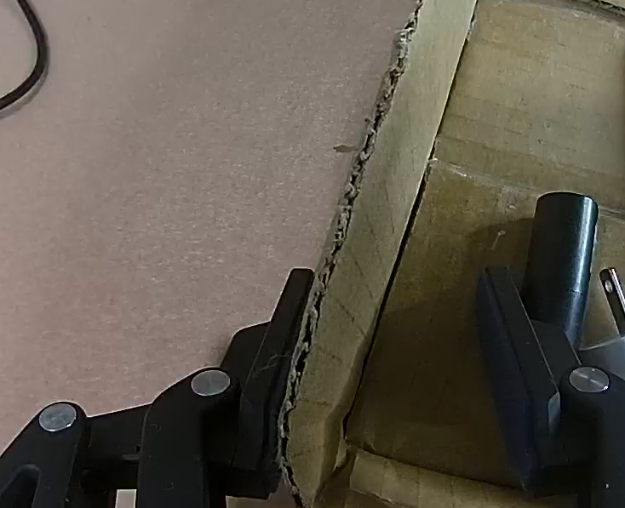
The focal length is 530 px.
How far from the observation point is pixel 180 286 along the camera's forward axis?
14.1 cm

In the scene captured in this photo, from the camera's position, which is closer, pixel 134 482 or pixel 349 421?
pixel 134 482

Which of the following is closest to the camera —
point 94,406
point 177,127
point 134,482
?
point 134,482

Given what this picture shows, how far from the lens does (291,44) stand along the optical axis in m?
0.16

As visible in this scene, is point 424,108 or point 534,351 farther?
point 424,108

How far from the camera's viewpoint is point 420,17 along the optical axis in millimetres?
87

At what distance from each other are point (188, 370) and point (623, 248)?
12.1cm

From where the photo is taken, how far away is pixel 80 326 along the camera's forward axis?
139 millimetres

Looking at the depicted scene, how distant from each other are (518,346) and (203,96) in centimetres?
11.9

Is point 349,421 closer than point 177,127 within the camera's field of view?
Yes

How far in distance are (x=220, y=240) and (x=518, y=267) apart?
0.08 metres

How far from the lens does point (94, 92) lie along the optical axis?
0.530ft

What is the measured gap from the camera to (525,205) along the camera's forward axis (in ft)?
0.44

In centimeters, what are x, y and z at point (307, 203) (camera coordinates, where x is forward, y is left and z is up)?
(14.4, 0.1, 1.4)

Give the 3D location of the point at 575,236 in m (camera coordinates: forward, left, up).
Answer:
(0.111, -0.060, 0.002)

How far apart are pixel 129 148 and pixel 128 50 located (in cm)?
4.0

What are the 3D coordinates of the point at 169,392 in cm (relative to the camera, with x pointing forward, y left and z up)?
(8.3, 2.4, -2.3)

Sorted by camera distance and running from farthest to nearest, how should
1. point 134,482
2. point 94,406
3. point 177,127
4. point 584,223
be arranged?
point 177,127, point 94,406, point 584,223, point 134,482

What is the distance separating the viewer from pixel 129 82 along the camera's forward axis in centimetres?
16.1

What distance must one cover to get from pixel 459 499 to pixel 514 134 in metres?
0.10

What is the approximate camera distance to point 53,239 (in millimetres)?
147

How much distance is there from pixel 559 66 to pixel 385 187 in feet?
0.31

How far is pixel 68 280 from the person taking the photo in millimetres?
144
